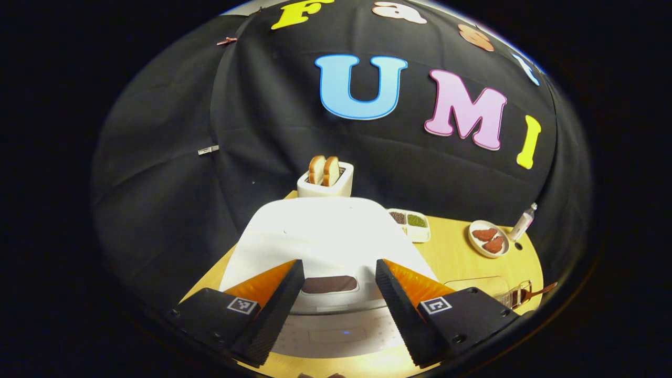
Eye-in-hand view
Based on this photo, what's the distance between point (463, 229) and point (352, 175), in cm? roughly 49.5 centimetres
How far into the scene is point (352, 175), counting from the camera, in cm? roughly 58.1 centimetres
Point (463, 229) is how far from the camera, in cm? roughly 49.3 centimetres
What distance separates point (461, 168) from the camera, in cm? roughly 49.5 centimetres
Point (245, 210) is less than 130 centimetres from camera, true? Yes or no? yes
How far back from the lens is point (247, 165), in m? roughly 0.665 metres
